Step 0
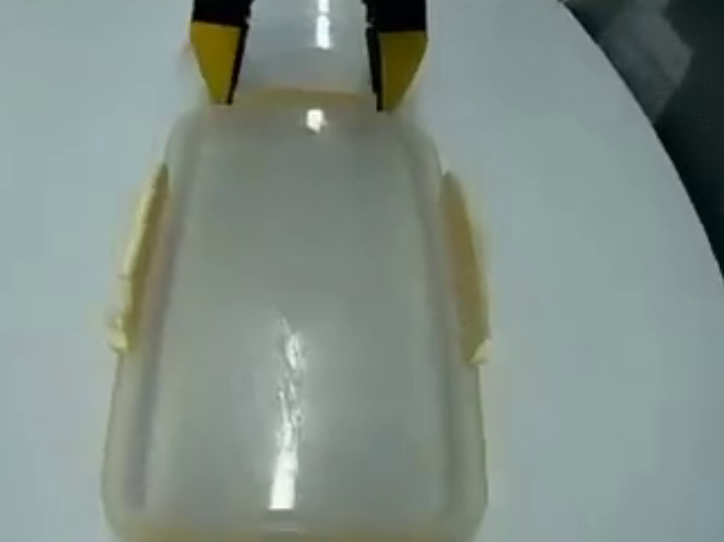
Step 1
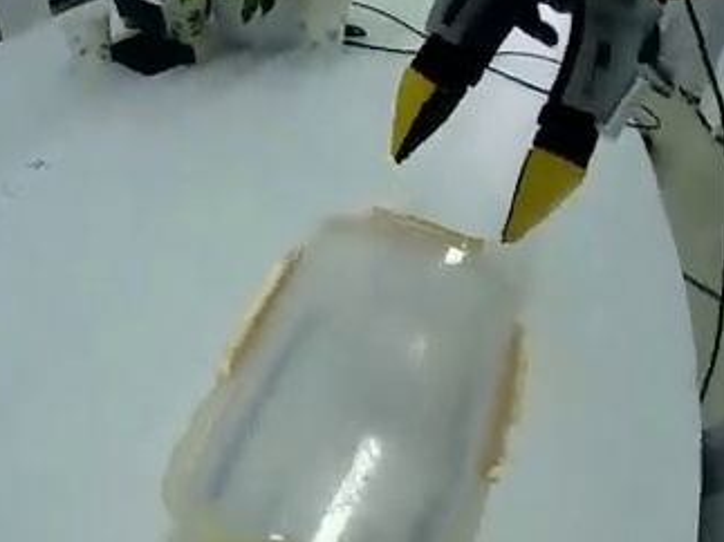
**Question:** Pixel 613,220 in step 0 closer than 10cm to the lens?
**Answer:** nope

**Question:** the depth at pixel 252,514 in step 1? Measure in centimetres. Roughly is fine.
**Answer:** 20cm

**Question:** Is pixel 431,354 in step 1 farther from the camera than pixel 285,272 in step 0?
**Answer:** yep

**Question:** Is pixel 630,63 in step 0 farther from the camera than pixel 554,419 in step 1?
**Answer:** yep

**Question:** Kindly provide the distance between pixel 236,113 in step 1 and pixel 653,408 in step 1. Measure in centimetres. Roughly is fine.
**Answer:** 45cm

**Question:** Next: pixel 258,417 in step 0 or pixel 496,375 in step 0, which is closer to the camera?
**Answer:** pixel 258,417 in step 0

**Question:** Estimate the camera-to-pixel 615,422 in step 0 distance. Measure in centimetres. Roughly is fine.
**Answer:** 15cm

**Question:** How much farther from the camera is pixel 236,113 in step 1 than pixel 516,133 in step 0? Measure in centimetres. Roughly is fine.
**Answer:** 23cm

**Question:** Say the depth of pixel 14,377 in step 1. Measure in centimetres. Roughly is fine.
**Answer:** 22cm

